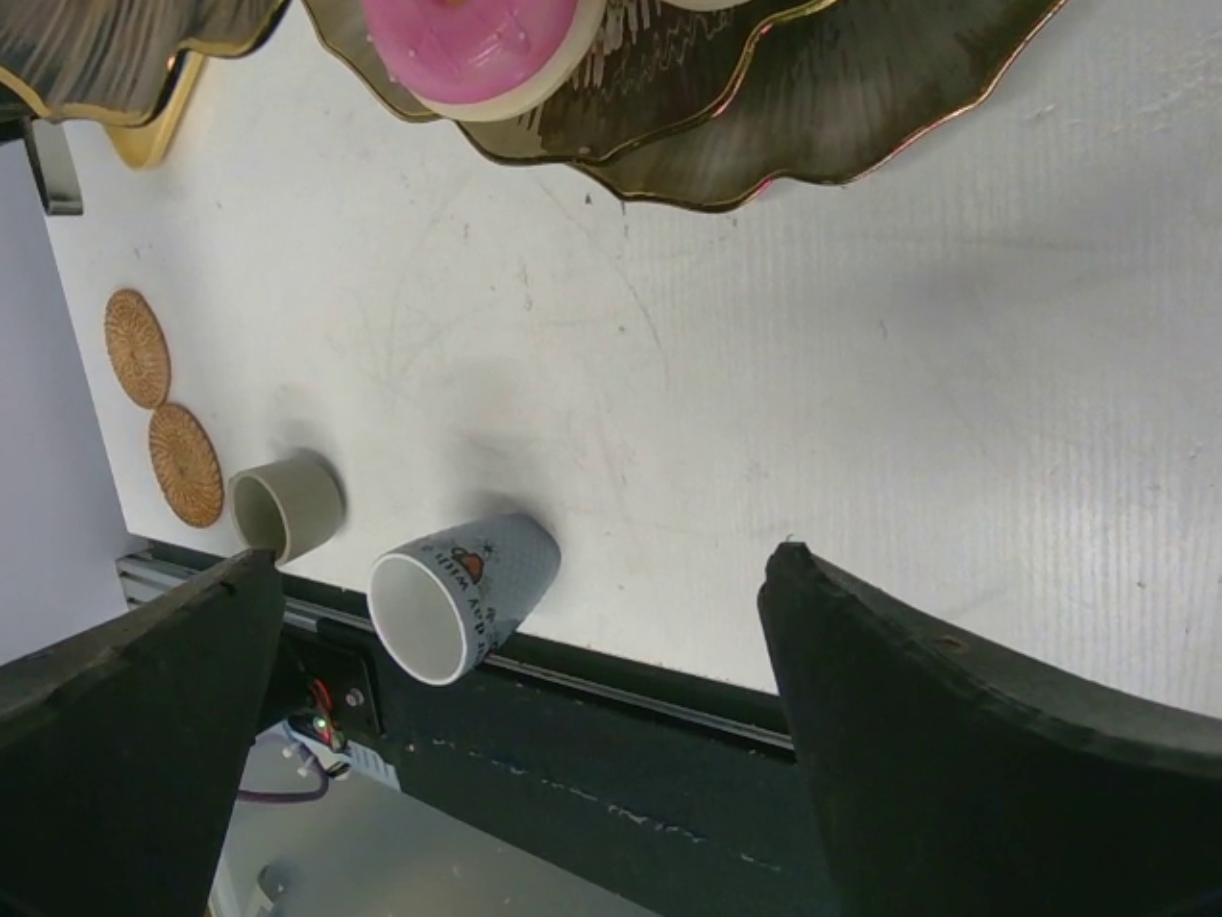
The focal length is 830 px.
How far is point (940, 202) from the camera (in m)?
0.29
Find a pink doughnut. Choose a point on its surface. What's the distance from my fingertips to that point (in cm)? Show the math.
Where the fingertips would meet: at (520, 562), depth ≈ 14.9 cm
Pink doughnut: at (477, 50), depth ≈ 20.5 cm
Ahead = object depth − fingertip depth = 20.5 − 14.9 = 5.6 cm
Right of the fingertips ≈ -1.1 cm
Down from the fingertips ≈ -12.0 cm
Distance = √(ahead² + right² + down²) = √(5.6² + (-1.1)² + (-12.0)²) = 13.3 cm
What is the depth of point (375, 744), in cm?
62.0
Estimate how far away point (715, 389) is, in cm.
36.2
